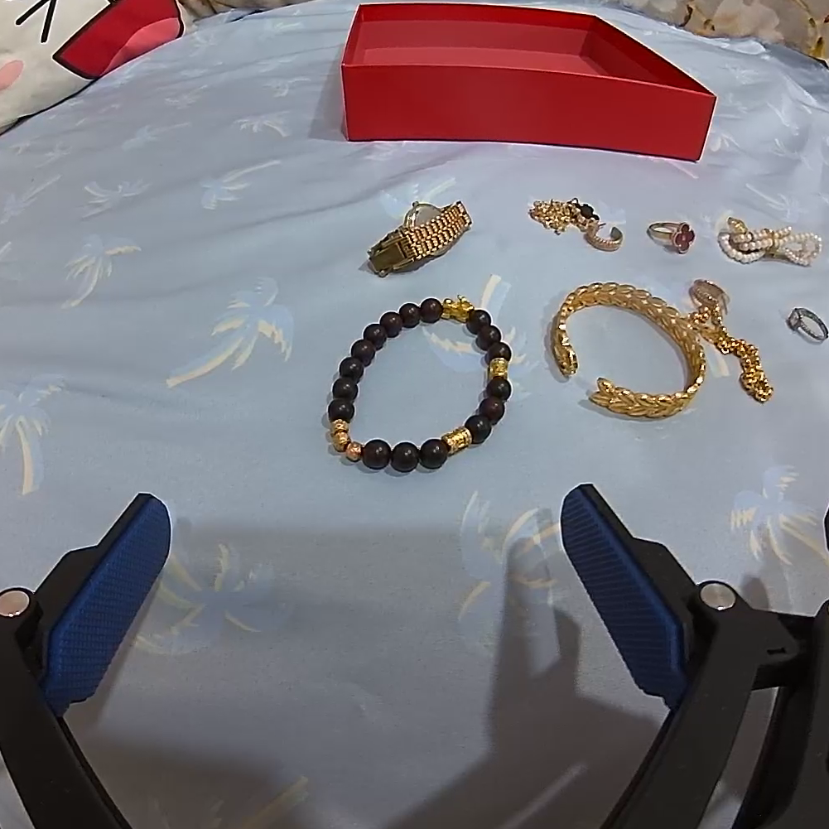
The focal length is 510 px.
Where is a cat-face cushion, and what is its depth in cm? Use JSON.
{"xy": [31, 34], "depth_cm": 38.4}
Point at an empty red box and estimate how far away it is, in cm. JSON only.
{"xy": [527, 84], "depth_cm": 25.6}
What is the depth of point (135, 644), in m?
0.11
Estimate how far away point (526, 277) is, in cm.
19.8
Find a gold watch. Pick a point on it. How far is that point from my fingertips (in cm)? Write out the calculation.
Where the fingertips would meet: pixel (360, 480), depth ~ 13.1 cm
Gold watch: pixel (421, 237), depth ~ 20.1 cm
Ahead = object depth - fingertip depth = 20.1 - 13.1 = 7.0 cm
Right of the fingertips ~ 2.5 cm
Down from the fingertips ~ -7.9 cm
Straight-line distance = sqrt(ahead**2 + right**2 + down**2) = sqrt(7.0**2 + 2.5**2 + (-7.9)**2) = 10.8 cm
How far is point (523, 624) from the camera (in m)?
0.11
